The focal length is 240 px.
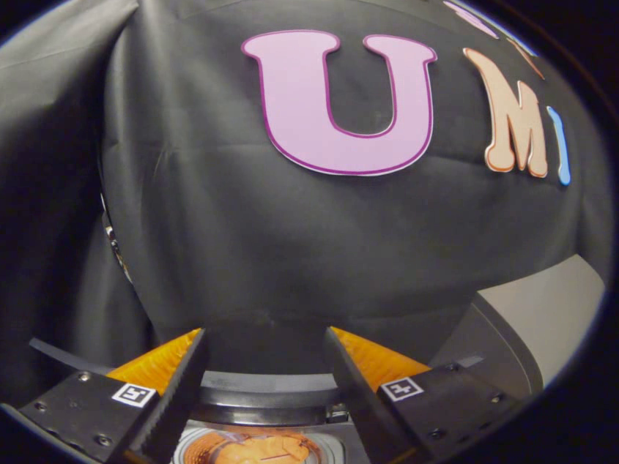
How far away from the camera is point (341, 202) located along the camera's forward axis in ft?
1.243

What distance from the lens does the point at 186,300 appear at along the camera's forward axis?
1.267 feet

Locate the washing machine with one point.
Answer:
(264,396)

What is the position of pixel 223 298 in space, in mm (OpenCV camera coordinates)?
(-160, 147, 419)

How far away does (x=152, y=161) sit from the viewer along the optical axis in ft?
0.958

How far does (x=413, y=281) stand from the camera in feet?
1.430

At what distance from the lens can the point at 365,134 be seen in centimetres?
33.4

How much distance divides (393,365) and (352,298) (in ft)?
1.184

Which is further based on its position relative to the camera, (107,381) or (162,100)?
(162,100)

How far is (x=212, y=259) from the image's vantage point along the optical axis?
1.272 feet

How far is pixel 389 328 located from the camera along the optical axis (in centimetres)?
47.3

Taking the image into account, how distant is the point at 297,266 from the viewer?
16.37 inches

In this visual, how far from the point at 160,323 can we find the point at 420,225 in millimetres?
517

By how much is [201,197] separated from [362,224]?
0.267 metres

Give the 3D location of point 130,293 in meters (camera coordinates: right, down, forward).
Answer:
(-0.307, 0.125, 0.319)

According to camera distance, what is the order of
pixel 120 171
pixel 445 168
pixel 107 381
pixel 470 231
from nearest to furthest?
pixel 107 381, pixel 120 171, pixel 445 168, pixel 470 231

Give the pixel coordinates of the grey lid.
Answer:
(527,324)

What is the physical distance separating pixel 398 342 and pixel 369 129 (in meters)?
0.509
